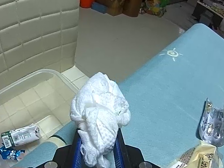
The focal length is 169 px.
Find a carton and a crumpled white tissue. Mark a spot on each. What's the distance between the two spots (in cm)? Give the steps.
Carton: pixel (21, 135), depth ~ 39.3 cm
Crumpled white tissue: pixel (100, 111), depth ~ 11.2 cm
Gap in the image plane ~ 22.1 cm
Depth gap = 39.3 - 11.2 = 28.1 cm
Total distance = sqrt(gap in the image plane**2 + depth gap**2) = sqrt(22.1**2 + 28.1**2) = 35.7 cm
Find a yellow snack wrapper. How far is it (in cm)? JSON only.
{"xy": [198, 161], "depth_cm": 12.9}
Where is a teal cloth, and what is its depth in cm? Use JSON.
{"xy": [167, 89], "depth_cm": 21.8}
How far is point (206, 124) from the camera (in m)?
0.18
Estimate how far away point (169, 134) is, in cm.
17.4
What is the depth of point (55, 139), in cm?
16.0
